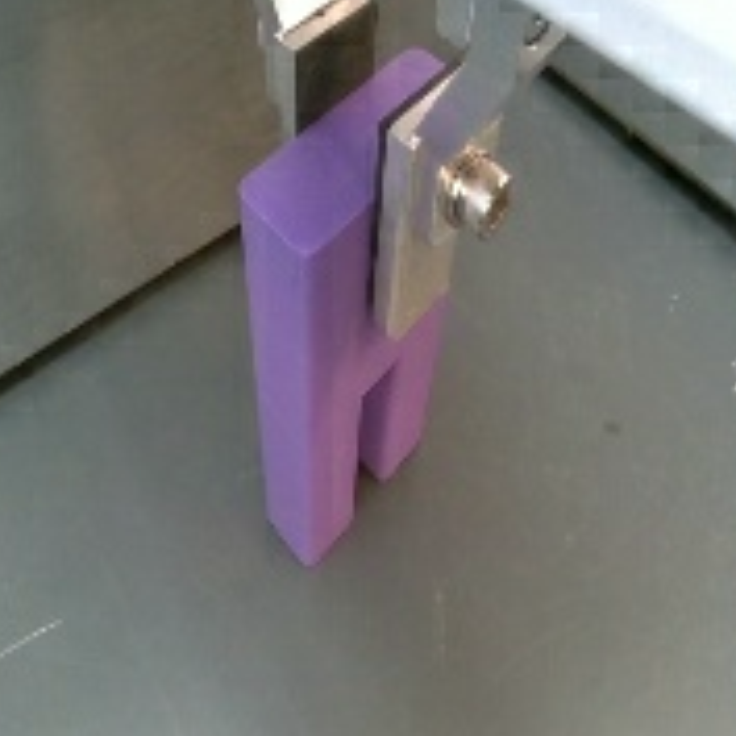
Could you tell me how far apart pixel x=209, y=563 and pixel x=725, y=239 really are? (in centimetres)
Somewhere around 22.3 centimeters.
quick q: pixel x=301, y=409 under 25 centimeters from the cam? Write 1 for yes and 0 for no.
1
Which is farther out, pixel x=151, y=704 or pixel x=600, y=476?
I think pixel x=600, y=476.
